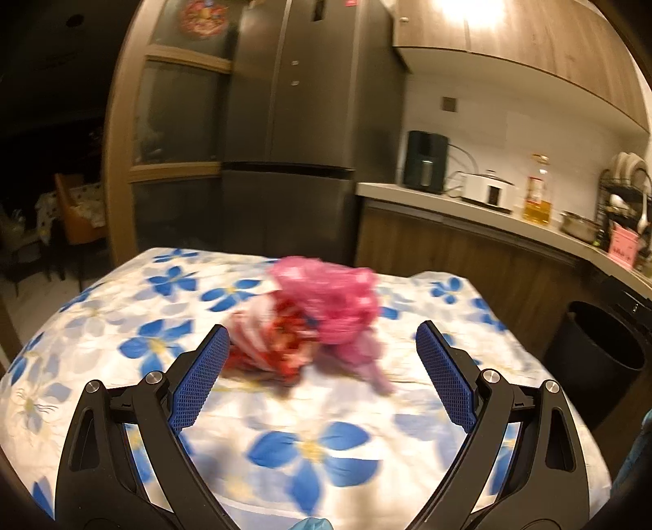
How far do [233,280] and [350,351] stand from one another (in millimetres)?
257

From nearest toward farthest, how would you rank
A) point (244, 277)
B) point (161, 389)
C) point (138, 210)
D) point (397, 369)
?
point (161, 389), point (397, 369), point (244, 277), point (138, 210)

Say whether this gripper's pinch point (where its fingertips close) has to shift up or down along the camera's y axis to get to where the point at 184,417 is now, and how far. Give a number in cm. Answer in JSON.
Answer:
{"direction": "down", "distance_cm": 1.9}

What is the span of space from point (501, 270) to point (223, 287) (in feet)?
2.880

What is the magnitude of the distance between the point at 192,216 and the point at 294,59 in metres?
0.915

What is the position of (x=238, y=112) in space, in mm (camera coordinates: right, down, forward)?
(-409, -707, 992)

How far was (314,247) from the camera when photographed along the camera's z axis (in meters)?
0.967

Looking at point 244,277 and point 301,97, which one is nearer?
point 244,277

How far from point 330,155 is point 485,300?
78.7 centimetres

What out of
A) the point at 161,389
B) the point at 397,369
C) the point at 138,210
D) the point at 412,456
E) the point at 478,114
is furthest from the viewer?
the point at 478,114

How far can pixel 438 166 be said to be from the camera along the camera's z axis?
1039 mm

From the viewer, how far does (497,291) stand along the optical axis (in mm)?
751

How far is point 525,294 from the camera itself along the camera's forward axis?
688mm

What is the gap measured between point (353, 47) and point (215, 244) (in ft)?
3.994

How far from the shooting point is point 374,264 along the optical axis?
3.276ft

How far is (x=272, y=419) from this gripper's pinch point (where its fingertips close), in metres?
0.117

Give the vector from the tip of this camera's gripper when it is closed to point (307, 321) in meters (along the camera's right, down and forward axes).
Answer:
(-0.014, 0.023, 0.099)

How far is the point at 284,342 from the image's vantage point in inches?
8.18

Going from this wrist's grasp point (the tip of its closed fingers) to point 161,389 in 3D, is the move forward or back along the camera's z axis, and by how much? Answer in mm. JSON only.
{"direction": "back", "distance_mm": 70}

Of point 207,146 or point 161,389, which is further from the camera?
point 207,146

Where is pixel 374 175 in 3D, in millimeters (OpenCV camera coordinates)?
(229, -377, 1049)

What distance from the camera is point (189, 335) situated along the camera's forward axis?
24.8cm

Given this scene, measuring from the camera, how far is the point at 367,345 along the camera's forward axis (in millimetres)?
220

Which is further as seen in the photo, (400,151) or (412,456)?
(400,151)

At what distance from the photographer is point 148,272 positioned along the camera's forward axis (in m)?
0.369

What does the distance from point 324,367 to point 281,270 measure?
10.9 cm

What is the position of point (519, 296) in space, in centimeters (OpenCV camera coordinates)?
(73.1, 13.5, 70.5)
